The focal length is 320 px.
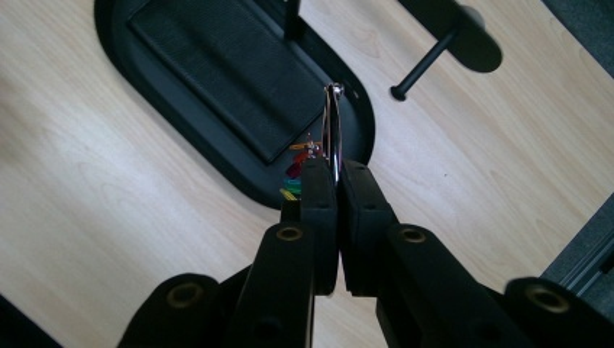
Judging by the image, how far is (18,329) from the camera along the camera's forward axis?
0.300 meters

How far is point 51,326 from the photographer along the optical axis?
302 mm

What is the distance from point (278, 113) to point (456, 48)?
7.69 inches

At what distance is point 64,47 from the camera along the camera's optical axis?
301mm

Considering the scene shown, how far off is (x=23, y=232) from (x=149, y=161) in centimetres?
13.6

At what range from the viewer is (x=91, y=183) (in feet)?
0.998

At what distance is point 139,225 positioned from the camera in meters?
0.308

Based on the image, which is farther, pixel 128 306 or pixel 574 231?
pixel 574 231

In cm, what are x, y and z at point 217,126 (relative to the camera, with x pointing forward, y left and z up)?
(31.2, 8.8, 4.6)

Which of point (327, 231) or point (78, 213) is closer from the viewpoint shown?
point (327, 231)

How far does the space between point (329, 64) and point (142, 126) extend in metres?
0.194

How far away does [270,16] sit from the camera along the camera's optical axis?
0.314 meters

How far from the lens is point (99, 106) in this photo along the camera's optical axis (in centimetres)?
30.4

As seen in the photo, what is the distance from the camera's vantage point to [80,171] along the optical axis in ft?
0.995

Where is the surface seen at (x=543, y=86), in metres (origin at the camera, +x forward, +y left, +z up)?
(0.343, -0.261, 0.096)

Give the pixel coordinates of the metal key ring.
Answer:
[332, 131]

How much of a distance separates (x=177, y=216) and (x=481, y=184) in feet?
1.045

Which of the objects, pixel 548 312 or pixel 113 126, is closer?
pixel 548 312
